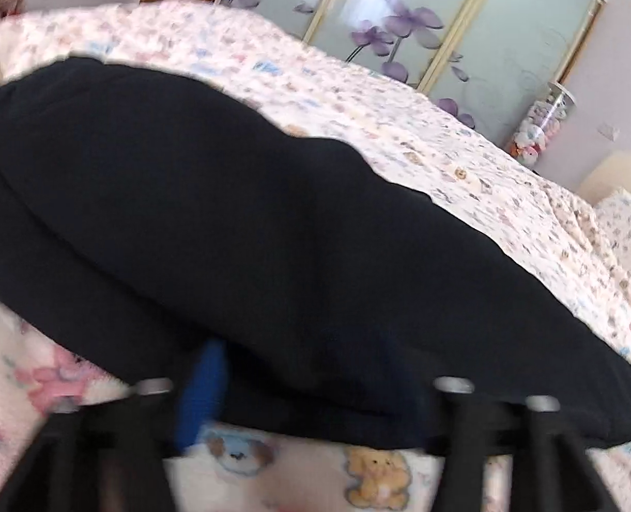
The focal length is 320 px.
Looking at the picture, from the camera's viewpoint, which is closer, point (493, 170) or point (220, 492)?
point (220, 492)

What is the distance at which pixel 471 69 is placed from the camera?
1.723m

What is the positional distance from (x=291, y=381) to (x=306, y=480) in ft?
0.122

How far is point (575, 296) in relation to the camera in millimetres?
432

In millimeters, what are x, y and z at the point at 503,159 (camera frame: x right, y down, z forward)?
(710, -356, 1008)

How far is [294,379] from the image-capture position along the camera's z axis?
0.102 meters

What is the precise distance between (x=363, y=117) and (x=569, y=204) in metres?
1.097

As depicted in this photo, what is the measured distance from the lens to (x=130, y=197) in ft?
0.309

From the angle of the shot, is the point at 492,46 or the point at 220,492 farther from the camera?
the point at 492,46

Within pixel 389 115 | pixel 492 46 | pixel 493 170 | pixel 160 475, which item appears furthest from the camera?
pixel 492 46

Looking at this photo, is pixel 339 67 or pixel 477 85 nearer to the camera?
pixel 339 67

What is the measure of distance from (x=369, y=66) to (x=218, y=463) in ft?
7.343

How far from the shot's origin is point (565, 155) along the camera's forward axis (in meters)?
1.491

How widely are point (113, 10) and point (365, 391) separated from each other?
703mm

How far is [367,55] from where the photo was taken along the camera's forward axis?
1.792 metres

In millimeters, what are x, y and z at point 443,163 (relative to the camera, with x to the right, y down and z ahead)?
(228, -162, 516)

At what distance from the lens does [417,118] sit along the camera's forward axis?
0.895 m

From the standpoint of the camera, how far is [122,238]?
0.299 feet

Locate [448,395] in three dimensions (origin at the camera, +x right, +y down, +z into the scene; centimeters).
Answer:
(3.4, 3.5, 7.0)

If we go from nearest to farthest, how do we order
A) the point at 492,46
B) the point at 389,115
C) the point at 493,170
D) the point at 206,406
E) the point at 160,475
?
the point at 160,475 → the point at 206,406 → the point at 389,115 → the point at 493,170 → the point at 492,46

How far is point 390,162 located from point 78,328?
0.398m

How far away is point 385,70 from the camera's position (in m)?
1.841

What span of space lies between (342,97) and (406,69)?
1652 millimetres
